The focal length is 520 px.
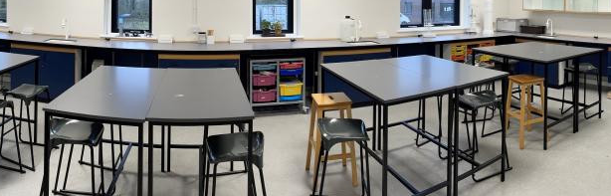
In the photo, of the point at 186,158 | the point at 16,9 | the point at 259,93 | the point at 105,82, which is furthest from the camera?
the point at 16,9

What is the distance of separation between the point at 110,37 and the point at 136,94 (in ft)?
13.0

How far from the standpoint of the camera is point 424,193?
295 centimetres

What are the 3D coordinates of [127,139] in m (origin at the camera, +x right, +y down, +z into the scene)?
(-1.51, 0.35, 4.78)

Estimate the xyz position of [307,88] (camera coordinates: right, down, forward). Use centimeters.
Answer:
(5, -12, 638)

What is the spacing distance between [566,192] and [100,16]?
18.7 feet

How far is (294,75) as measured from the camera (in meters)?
5.82

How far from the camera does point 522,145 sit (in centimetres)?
417

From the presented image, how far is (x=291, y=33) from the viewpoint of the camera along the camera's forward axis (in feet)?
21.6

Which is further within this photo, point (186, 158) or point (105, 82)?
point (186, 158)

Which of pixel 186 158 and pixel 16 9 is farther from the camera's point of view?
pixel 16 9

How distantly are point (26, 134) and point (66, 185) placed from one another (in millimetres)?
1546

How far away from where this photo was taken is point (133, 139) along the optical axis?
4.77m

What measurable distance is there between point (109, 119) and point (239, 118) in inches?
22.5

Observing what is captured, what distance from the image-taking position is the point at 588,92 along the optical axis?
6763 millimetres

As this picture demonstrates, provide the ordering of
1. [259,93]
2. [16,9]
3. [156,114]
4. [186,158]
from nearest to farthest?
1. [156,114]
2. [186,158]
3. [259,93]
4. [16,9]

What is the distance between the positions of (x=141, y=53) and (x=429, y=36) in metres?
3.75

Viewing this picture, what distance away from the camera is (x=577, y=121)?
460 cm

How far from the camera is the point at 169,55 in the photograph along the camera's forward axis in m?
5.62

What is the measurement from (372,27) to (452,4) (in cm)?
187

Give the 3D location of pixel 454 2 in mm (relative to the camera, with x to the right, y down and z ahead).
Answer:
(2362, -1517, 7888)

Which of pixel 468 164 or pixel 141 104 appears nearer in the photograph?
pixel 141 104

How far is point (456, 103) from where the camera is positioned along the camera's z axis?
10.1ft
